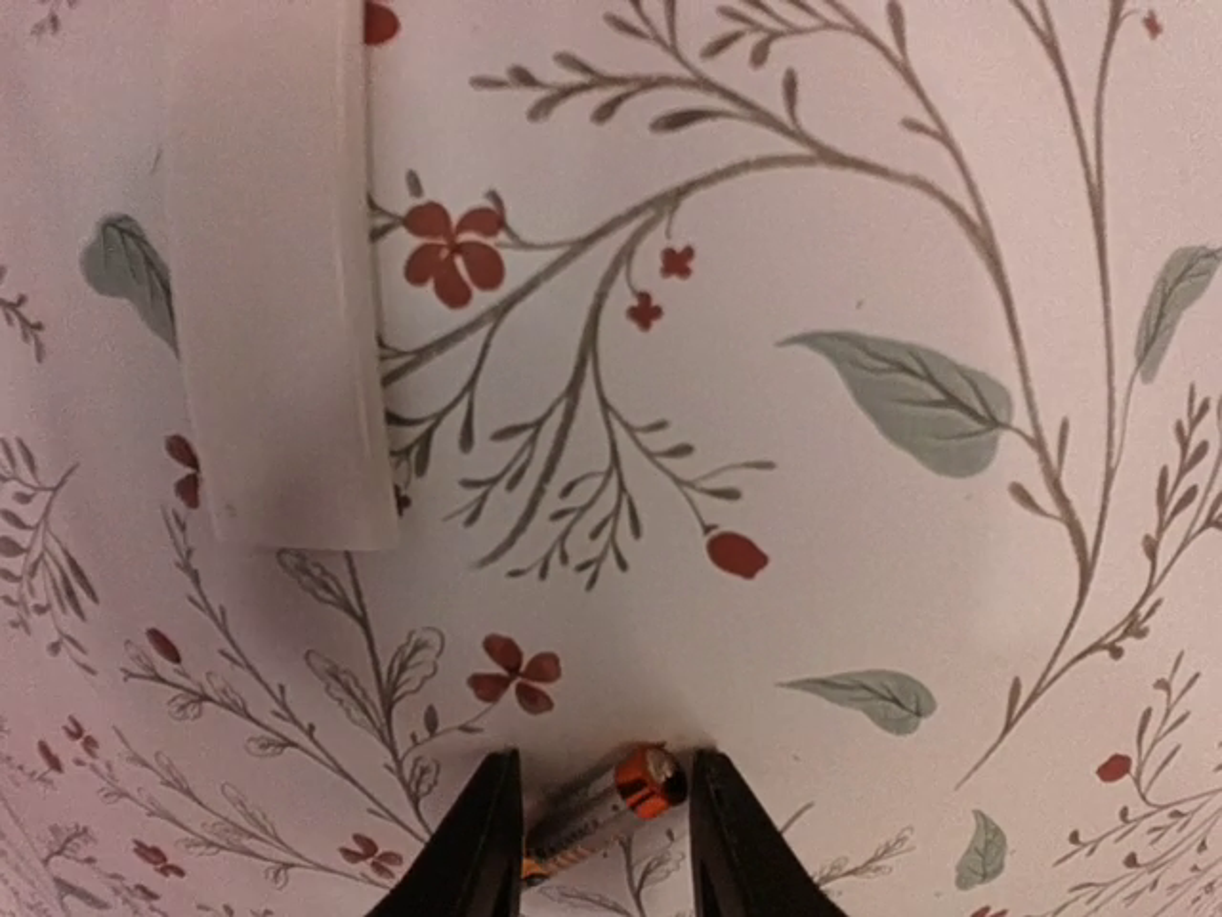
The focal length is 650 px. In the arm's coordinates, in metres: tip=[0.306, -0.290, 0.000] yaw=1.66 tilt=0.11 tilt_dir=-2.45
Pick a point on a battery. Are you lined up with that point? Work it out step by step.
Battery: at (600, 810)
Going straight down, the gripper lands at: (607, 786)
Error right in the picture: about -0.001 m
Error up in the picture: about -0.003 m
Picture right, in the arm's axes = (cos(yaw), sin(yaw)) = (cos(1.66), sin(1.66)) = (-0.089, 0.996)
Picture up, in the arm's axes = (-sin(yaw), cos(yaw)) = (-0.996, -0.089)
Move = error right * picture right + error up * picture up = -0.001 * (-0.089, 0.996) + (-0.003) * (-0.996, -0.089) = (0.003, -0.001) m
New position = tip + move = (0.306, -0.290) + (0.003, -0.001) = (0.309, -0.291) m
Length of the move = sqrt(0.003^2 + (-0.001)^2) = 0.003 m
Lined up (within 0.02 m)? 0.003 < 0.02, so yes
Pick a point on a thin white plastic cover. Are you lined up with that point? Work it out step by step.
Thin white plastic cover: at (264, 148)
Going straight down, the gripper lands at: (607, 786)
Error right in the picture: about -0.043 m
Error up in the picture: about 0.093 m
Picture right, in the arm's axes = (cos(yaw), sin(yaw)) = (cos(1.66), sin(1.66)) = (-0.089, 0.996)
Picture up, in the arm's axes = (-sin(yaw), cos(yaw)) = (-0.996, -0.089)
Move = error right * picture right + error up * picture up = -0.043 * (-0.089, 0.996) + 0.093 * (-0.996, -0.089) = (-0.089, -0.051) m
New position = tip + move = (0.306, -0.290) + (-0.089, -0.051) = (0.217, -0.341) m
Length of the move = sqrt((-0.089)^2 + (-0.051)^2) = 0.103 m
Lined up (within 0.02 m)? 0.103 >= 0.02, so no
